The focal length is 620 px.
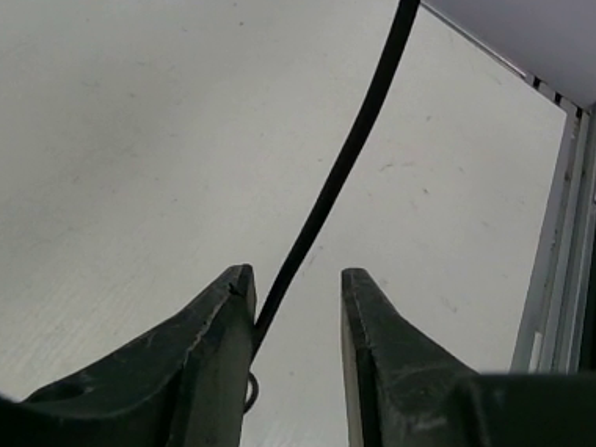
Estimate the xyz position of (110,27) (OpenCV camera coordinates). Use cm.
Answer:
(-13.0, -13.6, 42.8)

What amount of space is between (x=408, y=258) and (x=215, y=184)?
0.144 meters

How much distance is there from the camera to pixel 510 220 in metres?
0.501

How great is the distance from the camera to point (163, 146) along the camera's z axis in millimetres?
396

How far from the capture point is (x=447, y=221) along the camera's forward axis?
0.468 meters

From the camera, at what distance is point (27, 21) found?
0.402m

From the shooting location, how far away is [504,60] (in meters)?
0.667

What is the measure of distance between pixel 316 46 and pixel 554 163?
0.823ft

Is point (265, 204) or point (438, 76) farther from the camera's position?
point (438, 76)

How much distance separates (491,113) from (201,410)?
1.754 feet

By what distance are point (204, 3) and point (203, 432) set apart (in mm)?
446

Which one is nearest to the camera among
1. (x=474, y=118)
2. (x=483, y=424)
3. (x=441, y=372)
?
(x=483, y=424)

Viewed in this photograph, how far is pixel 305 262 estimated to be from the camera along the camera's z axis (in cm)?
39.4

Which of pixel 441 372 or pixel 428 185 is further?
pixel 428 185

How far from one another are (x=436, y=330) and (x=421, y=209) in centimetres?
9.8

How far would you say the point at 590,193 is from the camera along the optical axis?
1.863ft

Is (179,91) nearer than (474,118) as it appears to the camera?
Yes

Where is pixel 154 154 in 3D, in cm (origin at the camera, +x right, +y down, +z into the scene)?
(-9.0, -4.3, 38.9)

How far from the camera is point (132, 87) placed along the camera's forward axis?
41.0 centimetres

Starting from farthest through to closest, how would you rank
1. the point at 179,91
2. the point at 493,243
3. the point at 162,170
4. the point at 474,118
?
the point at 474,118 → the point at 493,243 → the point at 179,91 → the point at 162,170

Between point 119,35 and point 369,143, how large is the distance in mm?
198

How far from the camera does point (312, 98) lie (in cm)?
47.8

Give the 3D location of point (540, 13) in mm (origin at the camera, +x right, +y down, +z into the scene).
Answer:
(258, -223, 639)
